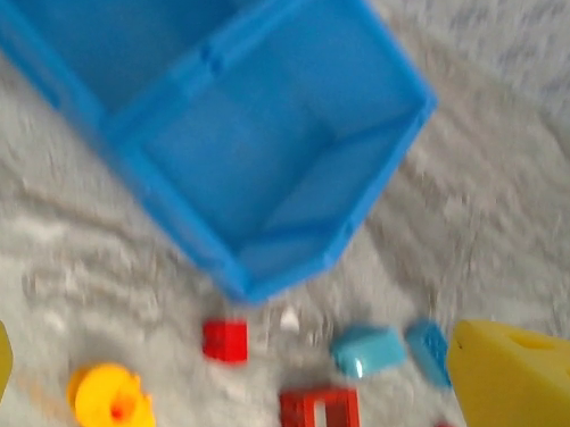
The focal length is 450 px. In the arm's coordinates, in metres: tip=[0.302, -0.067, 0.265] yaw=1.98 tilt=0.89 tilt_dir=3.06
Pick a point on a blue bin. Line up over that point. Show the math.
Blue bin: pixel (222, 59)
Spot straight below the gripper: (43, 326)
Offset right in the picture ≈ 0.070 m
Offset up in the picture ≈ 0.162 m
Picture right, in the arm's axes = (cos(yaw), sin(yaw)) = (cos(1.98), sin(1.98)) = (-0.398, 0.917)
Picture up, in the arm's axes = (-sin(yaw), cos(yaw)) = (-0.917, -0.398)
Move = offset right × picture right + offset up × picture up = 0.070 × (-0.398, 0.917) + 0.162 × (-0.917, -0.398) = (-0.176, 0.000) m
Goal = tip + move = (0.302, -0.067) + (-0.176, 0.000) = (0.126, -0.067) m
Length of the move = √((-0.176)² + 0.000²) = 0.176 m
Lined up to begin with (within 0.02 m)? 0.176 ≥ 0.02, so no
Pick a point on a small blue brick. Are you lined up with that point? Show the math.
Small blue brick: pixel (427, 341)
Spot straight below the gripper: (43, 326)
Offset right in the picture ≈ 0.363 m
Offset up in the picture ≈ -0.016 m
Picture right, in the arm's axes = (cos(yaw), sin(yaw)) = (cos(1.98), sin(1.98)) = (-0.398, 0.917)
Picture up, in the arm's axes = (-sin(yaw), cos(yaw)) = (-0.917, -0.398)
Move = offset right × picture right + offset up × picture up = 0.363 × (-0.398, 0.917) + (-0.016) × (-0.917, -0.398) = (-0.130, 0.339) m
Goal = tip + move = (0.302, -0.067) + (-0.130, 0.339) = (0.172, 0.272) m
Length of the move = √((-0.130)² + 0.339²) = 0.363 m
Lined up (within 0.02 m)? 0.363 ≥ 0.02, so no
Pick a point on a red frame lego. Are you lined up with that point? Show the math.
Red frame lego: pixel (298, 403)
Spot straight below the gripper: (43, 326)
Offset right in the picture ≈ 0.195 m
Offset up in the picture ≈ -0.060 m
Picture right, in the arm's axes = (cos(yaw), sin(yaw)) = (cos(1.98), sin(1.98)) = (-0.398, 0.917)
Picture up, in the arm's axes = (-sin(yaw), cos(yaw)) = (-0.917, -0.398)
Move = offset right × picture right + offset up × picture up = 0.195 × (-0.398, 0.917) + (-0.060) × (-0.917, -0.398) = (-0.023, 0.203) m
Goal = tip + move = (0.302, -0.067) + (-0.023, 0.203) = (0.279, 0.136) m
Length of the move = √((-0.023)² + 0.203²) = 0.204 m
Lined up (within 0.02 m)? 0.204 ≥ 0.02, so no
